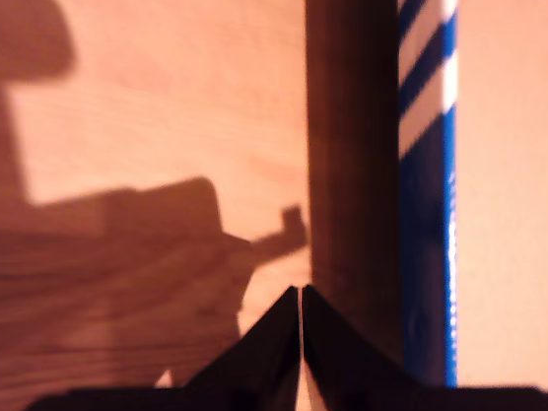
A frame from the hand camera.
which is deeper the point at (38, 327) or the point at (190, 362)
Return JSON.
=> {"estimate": "point at (190, 362)"}
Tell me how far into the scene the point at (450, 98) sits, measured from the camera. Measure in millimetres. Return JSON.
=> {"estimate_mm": 114}
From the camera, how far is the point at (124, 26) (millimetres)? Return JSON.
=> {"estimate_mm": 139}
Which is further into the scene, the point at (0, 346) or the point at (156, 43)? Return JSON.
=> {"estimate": "point at (156, 43)"}
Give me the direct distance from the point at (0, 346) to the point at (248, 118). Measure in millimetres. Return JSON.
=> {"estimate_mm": 104}
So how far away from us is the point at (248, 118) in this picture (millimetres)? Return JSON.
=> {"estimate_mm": 166}
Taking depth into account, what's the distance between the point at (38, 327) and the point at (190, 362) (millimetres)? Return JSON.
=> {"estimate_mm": 50}
